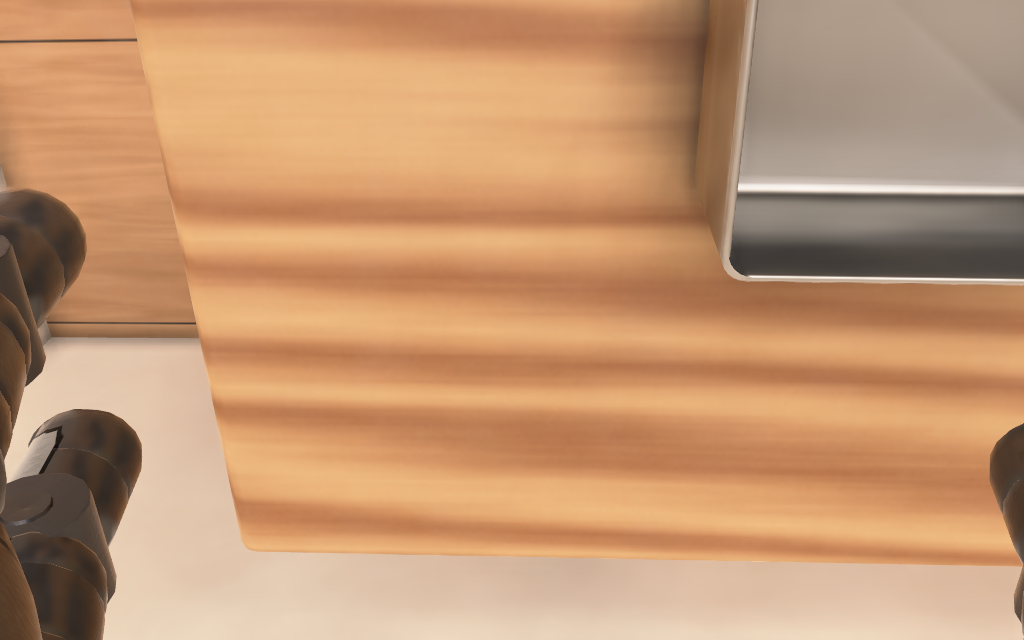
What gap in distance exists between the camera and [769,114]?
0.401m

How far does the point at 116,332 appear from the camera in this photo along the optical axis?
4.637 feet

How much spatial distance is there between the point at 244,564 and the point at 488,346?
2.036 feet

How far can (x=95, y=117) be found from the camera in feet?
4.115

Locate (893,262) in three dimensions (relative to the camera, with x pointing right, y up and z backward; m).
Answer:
(0.145, 0.022, -0.351)

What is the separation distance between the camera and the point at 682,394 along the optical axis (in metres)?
0.474

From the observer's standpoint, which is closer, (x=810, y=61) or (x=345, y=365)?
(x=810, y=61)

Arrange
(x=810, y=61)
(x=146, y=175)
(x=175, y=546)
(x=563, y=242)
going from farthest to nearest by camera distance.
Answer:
(x=146, y=175) > (x=175, y=546) > (x=563, y=242) > (x=810, y=61)

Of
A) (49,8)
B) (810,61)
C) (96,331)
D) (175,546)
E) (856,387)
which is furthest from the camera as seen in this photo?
(96,331)

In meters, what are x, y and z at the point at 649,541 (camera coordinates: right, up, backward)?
(0.078, -0.125, -0.521)

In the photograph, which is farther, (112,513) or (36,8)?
(36,8)

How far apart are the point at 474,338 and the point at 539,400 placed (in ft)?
0.161

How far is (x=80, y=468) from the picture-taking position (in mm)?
133

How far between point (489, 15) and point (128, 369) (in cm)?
110.5

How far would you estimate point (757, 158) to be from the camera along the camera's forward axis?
1.347 feet

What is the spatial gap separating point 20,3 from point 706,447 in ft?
3.674

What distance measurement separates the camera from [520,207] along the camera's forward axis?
430 mm

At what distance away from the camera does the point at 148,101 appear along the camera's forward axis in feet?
4.067

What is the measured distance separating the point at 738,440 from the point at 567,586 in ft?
1.624

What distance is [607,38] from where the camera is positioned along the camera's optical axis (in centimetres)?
39.2

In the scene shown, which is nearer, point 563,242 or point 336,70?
point 336,70

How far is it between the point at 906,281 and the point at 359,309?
25.2 centimetres

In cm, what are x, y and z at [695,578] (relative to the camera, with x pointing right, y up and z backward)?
(18.6, -26.2, -93.7)
